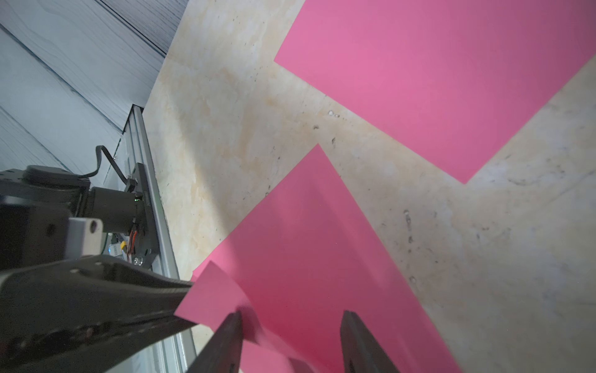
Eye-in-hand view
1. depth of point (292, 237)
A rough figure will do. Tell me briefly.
The depth is 15 cm.
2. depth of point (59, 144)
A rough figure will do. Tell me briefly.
The depth is 48 cm.
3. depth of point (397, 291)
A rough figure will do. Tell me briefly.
The depth is 11 cm.
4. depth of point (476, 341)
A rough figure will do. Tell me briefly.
The depth is 9 cm.
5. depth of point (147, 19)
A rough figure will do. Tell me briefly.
The depth is 43 cm.
